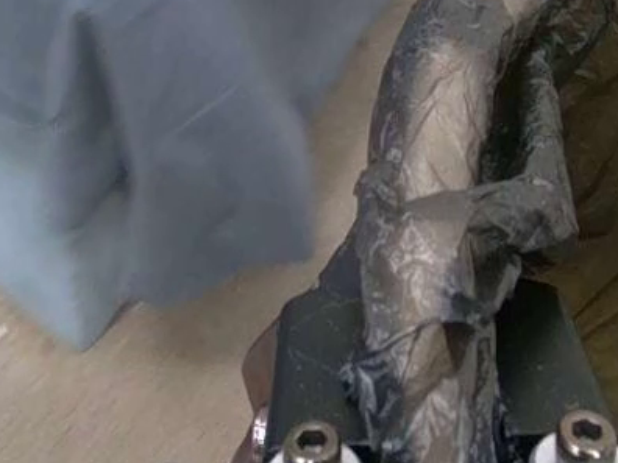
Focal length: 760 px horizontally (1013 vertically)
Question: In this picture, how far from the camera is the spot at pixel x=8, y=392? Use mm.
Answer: The depth is 518mm.

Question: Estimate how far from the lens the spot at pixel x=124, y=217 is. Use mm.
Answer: Around 431mm.

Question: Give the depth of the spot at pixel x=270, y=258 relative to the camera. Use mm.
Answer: 439mm, roughly.

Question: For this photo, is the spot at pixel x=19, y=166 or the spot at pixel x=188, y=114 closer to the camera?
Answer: The spot at pixel x=188, y=114 is closest.

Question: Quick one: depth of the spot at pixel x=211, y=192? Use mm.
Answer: 395mm.

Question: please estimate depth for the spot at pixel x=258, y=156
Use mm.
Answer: About 401mm from the camera.

